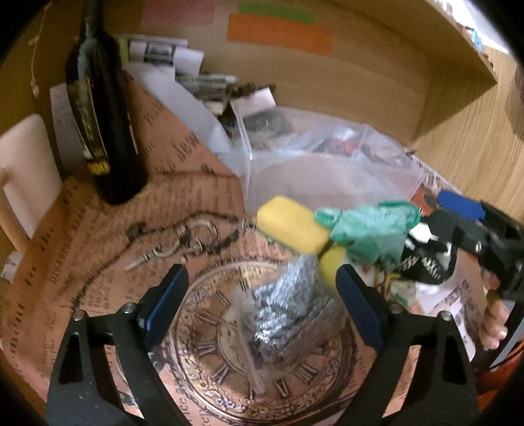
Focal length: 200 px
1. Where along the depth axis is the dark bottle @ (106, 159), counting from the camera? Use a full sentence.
The camera is separated from the dark bottle @ (106, 159) by 17.1 cm.
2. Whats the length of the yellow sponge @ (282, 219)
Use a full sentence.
Lengthwise, the yellow sponge @ (282, 219) comes in at around 6.5 cm.
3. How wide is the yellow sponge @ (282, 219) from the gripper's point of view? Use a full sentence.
The width of the yellow sponge @ (282, 219) is 3.9 cm.
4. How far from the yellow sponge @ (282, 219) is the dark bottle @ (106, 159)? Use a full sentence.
Going straight from the dark bottle @ (106, 159) to the yellow sponge @ (282, 219) covers 20.4 cm.
